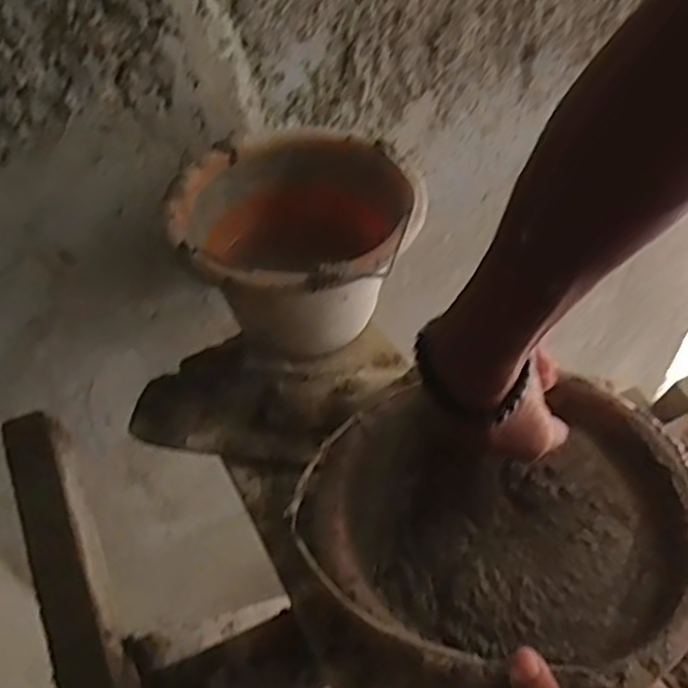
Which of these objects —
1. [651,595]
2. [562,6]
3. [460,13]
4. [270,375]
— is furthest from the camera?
[562,6]

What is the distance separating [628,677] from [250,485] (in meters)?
0.379

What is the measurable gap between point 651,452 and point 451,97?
1.947 ft

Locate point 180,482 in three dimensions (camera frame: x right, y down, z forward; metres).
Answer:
(-0.289, 0.245, 1.202)

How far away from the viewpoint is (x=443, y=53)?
2.840 feet

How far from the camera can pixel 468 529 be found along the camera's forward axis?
19.57 inches

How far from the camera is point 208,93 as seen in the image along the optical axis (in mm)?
730

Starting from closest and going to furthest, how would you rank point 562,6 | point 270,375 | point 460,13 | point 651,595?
1. point 651,595
2. point 270,375
3. point 460,13
4. point 562,6

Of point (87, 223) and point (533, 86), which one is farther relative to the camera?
point (533, 86)

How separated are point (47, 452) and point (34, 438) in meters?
0.026

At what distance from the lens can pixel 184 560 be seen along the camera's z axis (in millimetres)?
1729

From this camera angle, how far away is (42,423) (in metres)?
0.735

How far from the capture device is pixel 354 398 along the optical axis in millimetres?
637

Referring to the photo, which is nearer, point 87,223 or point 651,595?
point 651,595

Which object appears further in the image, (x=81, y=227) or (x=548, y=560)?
(x=81, y=227)

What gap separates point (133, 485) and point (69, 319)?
0.386 metres

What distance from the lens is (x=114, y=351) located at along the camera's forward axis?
0.915m

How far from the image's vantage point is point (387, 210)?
30.68 inches

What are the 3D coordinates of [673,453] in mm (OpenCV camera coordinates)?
(232, 77, 479)

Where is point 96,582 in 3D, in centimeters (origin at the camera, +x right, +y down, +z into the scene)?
(-22.4, 21.6, 61.5)

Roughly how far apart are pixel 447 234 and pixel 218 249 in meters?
0.439

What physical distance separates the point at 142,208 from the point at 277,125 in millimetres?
189

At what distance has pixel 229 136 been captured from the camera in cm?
77.8
